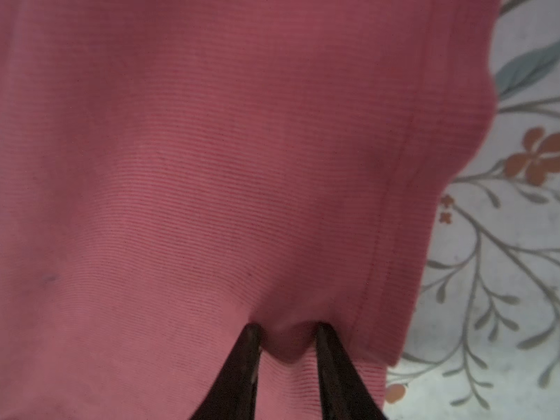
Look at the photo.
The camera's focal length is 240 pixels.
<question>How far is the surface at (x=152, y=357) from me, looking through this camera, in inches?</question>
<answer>4.4 inches</answer>
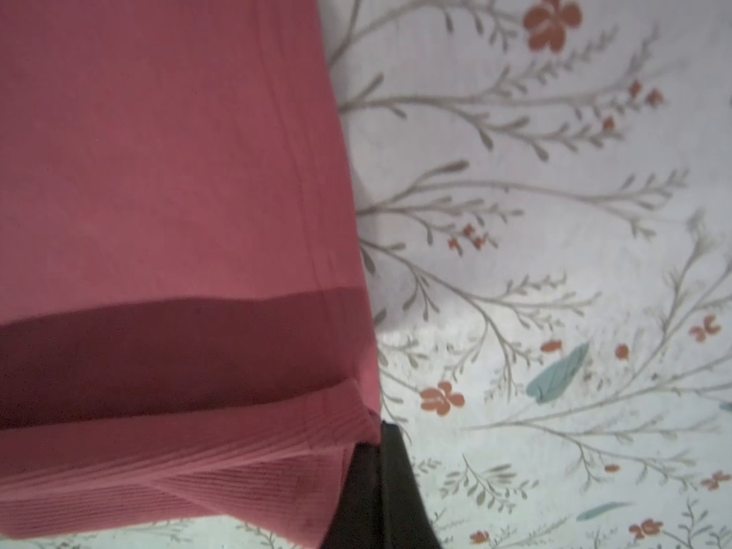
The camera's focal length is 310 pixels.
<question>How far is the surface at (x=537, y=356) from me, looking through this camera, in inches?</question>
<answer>4.9 inches</answer>
